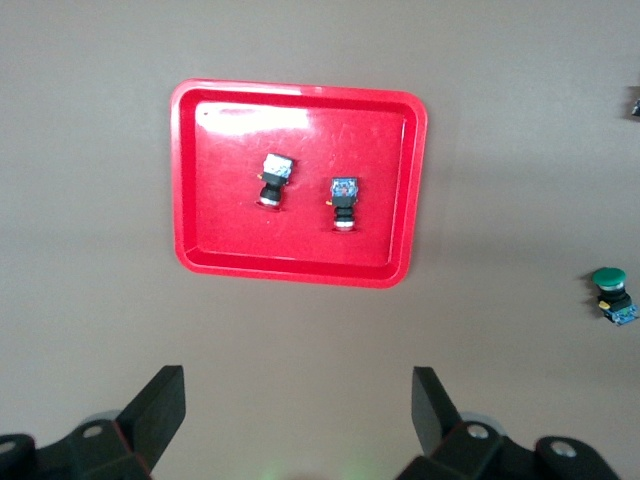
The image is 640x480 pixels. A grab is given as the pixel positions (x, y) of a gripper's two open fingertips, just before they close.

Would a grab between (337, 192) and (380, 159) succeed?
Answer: No

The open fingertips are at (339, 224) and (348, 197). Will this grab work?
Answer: No

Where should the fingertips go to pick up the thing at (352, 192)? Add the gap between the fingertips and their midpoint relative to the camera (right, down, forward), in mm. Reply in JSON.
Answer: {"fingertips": [[324, 203], [362, 204]], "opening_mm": 53, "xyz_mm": [29, -56, 544]}

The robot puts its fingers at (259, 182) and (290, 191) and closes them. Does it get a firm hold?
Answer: Yes

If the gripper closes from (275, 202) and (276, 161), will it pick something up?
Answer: No

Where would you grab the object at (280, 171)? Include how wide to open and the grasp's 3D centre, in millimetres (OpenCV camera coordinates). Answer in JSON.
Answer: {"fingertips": [[256, 176], [295, 188]], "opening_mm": 56, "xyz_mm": [-65, -86, 541]}

